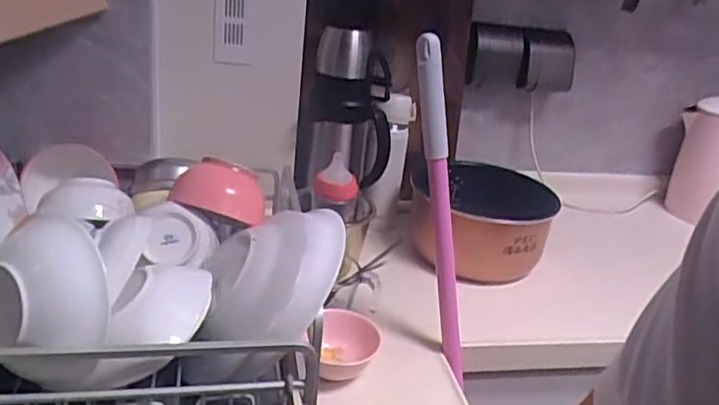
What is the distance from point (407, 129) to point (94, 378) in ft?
2.051

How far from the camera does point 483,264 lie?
0.892 meters

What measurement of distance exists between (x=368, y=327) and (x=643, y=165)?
901mm

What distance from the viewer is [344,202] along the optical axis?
858mm

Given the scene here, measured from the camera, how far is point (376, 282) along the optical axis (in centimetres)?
77.6

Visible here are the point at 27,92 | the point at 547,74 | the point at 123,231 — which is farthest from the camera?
the point at 547,74

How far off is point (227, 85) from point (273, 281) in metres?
0.464

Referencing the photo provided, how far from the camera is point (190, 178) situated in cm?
72.2

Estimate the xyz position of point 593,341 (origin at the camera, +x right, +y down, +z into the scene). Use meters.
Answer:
(0.310, 0.185, 0.823)

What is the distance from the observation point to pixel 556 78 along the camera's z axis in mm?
1204

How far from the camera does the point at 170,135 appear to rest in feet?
3.530

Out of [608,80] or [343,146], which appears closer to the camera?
[343,146]

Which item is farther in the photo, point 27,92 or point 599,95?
point 599,95

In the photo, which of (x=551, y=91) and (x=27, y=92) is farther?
(x=551, y=91)

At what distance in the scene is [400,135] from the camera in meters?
0.993

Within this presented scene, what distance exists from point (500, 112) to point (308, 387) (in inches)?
30.94

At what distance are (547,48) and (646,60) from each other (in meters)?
0.212

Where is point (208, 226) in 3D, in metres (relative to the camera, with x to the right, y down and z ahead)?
(-0.165, 0.027, 0.679)

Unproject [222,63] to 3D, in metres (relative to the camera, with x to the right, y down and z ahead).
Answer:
(-0.193, -0.196, 0.872)

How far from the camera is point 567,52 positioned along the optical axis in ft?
3.952

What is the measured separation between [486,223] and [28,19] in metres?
0.693

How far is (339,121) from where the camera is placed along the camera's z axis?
90.0 cm

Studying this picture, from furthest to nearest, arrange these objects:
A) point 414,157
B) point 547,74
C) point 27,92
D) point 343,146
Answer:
1. point 547,74
2. point 414,157
3. point 343,146
4. point 27,92
